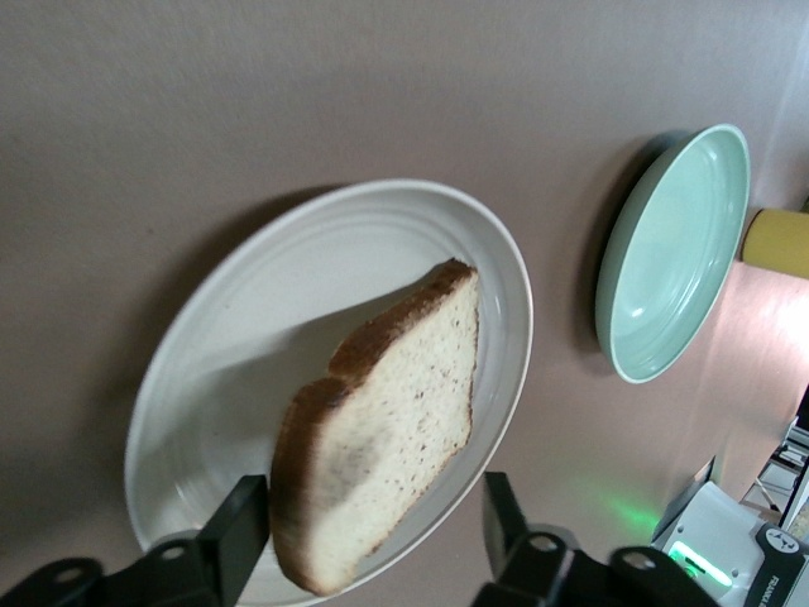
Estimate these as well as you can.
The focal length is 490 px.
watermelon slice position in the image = not visible
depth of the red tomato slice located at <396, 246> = red tomato slice not found
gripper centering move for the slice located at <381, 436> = 0.0 cm to the right; 1.4 cm up
